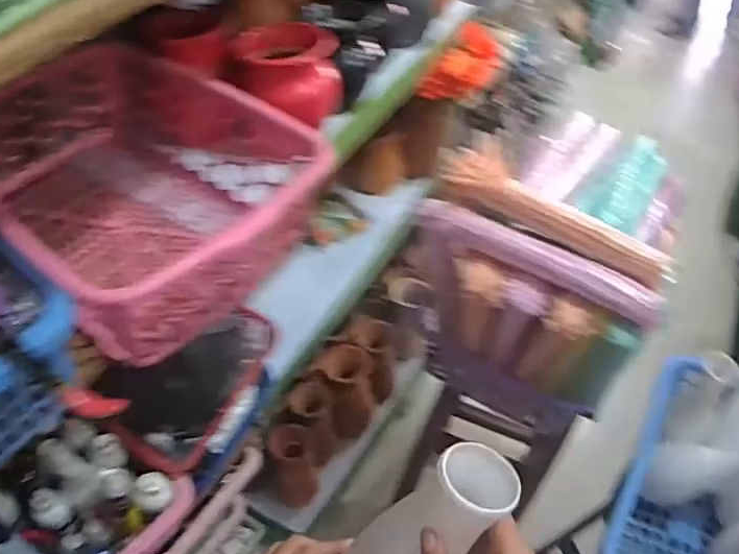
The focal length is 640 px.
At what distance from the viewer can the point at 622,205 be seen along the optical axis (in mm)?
876

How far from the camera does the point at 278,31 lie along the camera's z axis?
0.797m

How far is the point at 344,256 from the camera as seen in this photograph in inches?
50.27

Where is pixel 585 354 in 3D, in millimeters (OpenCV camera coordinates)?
(274, 107, 783)

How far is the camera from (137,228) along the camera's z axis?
2.400 ft

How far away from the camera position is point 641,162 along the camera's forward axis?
3.104 feet

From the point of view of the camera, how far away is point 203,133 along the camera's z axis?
817mm

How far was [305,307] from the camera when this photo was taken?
121.2 cm

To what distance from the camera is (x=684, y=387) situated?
3.132 ft

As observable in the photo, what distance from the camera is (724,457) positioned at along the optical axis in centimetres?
82.8
